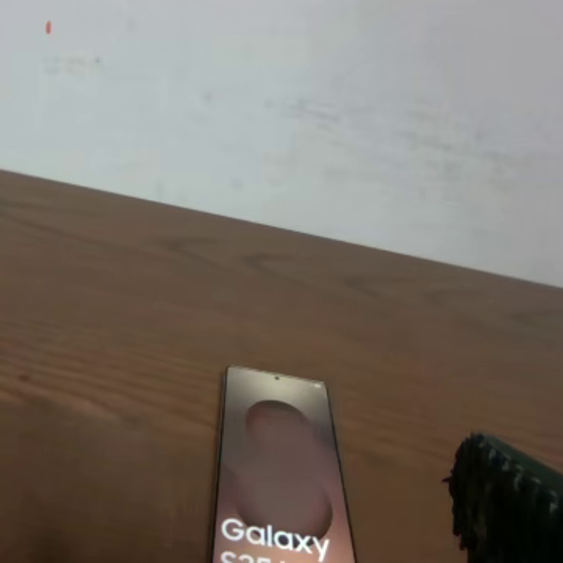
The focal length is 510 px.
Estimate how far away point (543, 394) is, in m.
0.438
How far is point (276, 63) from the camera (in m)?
0.532
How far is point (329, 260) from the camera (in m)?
0.575
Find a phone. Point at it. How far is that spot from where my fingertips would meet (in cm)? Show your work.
Where the fingertips would meet: at (209, 462), depth ≈ 9.5 cm
Phone: at (282, 515), depth ≈ 27.1 cm
Ahead = object depth − fingertip depth = 27.1 − 9.5 = 17.6 cm
Right of the fingertips ≈ 3.7 cm
Down from the fingertips ≈ 9.1 cm
Straight-line distance = √(ahead² + right² + down²) = √(17.6² + 3.7² + 9.1²) = 20.2 cm
